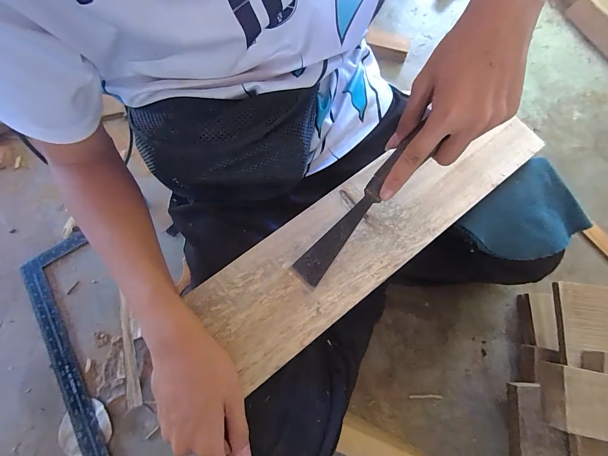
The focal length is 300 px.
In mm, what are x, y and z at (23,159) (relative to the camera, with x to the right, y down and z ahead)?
(-661, -162, 711)

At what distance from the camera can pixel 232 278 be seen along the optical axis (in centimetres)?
32.8

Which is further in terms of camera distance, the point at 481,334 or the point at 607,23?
the point at 607,23

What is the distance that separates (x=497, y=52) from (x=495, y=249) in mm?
263

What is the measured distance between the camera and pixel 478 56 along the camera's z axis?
23.7 centimetres

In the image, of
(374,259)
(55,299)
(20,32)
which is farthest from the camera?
(55,299)

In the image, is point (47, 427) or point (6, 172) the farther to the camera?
point (6, 172)

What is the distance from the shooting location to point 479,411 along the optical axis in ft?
1.740

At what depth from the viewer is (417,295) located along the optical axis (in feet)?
1.952

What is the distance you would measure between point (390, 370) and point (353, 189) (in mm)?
378

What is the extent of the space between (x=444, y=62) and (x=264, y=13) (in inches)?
6.38

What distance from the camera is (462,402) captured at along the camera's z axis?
539 mm

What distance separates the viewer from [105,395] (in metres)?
0.552

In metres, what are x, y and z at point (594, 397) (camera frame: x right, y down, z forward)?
(0.345, 0.201, 0.358)

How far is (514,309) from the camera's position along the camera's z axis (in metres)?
0.577

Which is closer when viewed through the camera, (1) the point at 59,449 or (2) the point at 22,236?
(1) the point at 59,449

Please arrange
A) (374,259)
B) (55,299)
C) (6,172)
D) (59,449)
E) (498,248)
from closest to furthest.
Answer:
1. (374,259)
2. (498,248)
3. (59,449)
4. (55,299)
5. (6,172)

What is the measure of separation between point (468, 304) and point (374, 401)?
258mm

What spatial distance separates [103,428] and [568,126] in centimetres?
114.6

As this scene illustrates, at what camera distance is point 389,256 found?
349 millimetres

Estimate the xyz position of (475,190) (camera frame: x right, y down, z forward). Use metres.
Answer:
(0.217, -0.047, 0.381)

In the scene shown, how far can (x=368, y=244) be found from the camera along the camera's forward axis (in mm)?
351

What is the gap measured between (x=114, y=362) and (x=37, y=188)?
17.26 inches
